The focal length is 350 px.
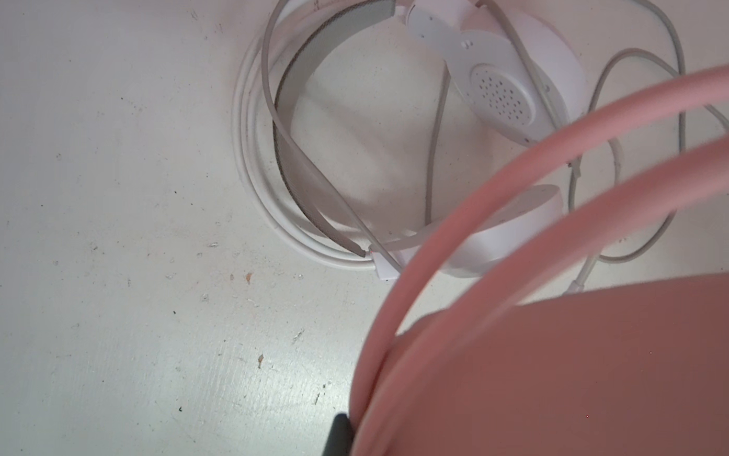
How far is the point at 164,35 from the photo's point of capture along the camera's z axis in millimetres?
244

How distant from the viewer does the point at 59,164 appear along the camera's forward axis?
9.37 inches

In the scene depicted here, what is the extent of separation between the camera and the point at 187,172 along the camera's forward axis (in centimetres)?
25.4

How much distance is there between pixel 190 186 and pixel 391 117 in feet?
0.525

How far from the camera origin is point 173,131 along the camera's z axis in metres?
0.250

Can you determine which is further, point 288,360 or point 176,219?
point 288,360

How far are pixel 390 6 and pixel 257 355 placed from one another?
0.839 feet

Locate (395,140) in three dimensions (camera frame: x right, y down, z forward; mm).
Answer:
(24, -65, 282)

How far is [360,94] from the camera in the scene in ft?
0.898

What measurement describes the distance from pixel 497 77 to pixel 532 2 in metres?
0.121

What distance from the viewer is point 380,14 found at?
23.8 cm

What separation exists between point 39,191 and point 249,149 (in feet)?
0.472

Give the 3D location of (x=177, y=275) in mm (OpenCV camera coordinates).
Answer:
(-141, 33, 259)

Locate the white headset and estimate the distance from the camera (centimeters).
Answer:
(499,86), 23.0 centimeters

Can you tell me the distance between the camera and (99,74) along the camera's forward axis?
23.8cm

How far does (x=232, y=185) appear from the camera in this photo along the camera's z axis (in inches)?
10.28
